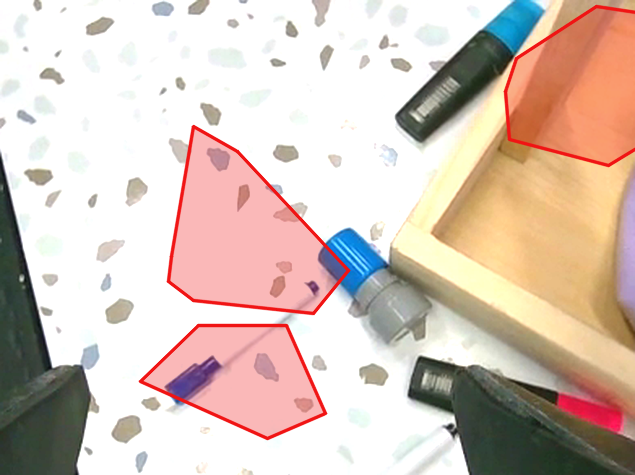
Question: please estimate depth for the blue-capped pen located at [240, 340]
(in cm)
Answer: 36.7 cm

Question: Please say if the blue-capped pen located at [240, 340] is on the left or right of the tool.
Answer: left

